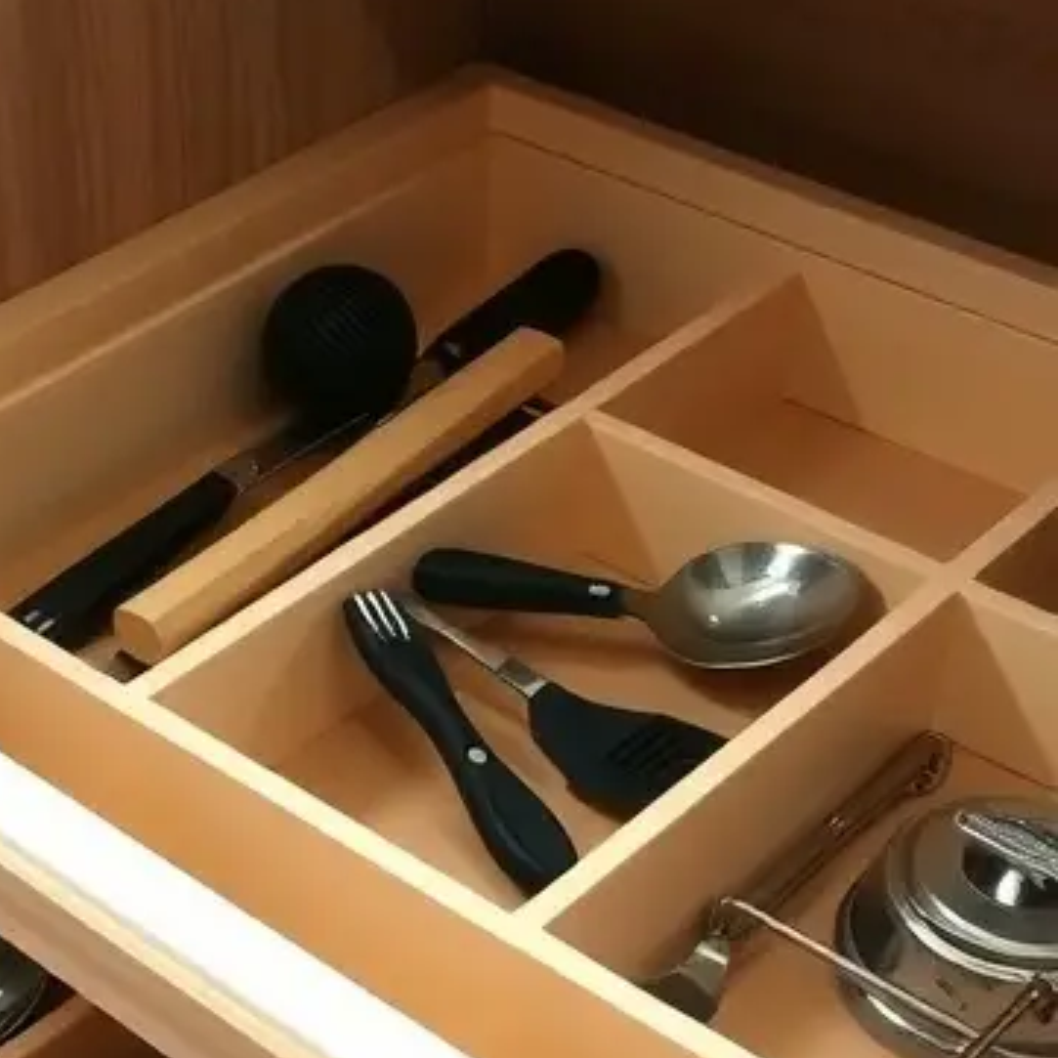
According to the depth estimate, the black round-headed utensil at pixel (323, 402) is 4 feet from the camera.
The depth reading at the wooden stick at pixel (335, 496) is 4 feet.
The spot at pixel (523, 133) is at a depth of 5 feet.
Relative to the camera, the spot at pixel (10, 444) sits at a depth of 4 feet.
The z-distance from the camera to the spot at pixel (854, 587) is 4 feet.
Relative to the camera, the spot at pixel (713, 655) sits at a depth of 4 feet.
